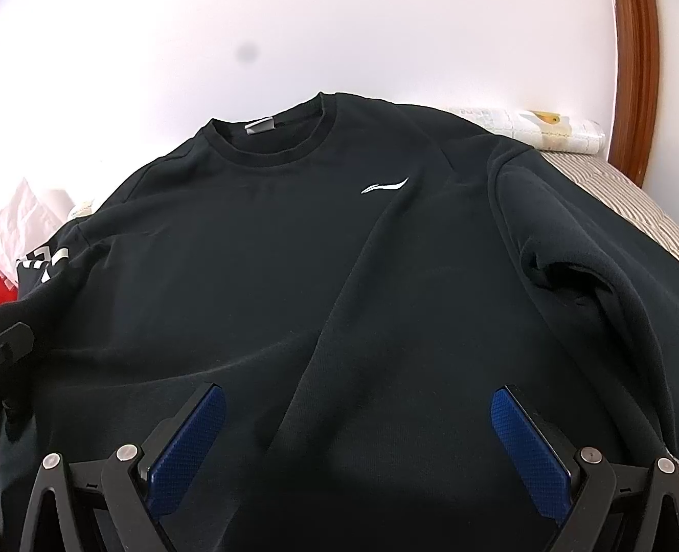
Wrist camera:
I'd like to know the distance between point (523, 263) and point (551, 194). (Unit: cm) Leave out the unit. 7.2
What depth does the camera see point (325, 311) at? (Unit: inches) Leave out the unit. 7.1
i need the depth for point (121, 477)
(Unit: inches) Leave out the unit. 2.0
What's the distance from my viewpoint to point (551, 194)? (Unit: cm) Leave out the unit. 18.3
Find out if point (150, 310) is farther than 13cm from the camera yes
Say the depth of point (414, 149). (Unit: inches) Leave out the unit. 12.8
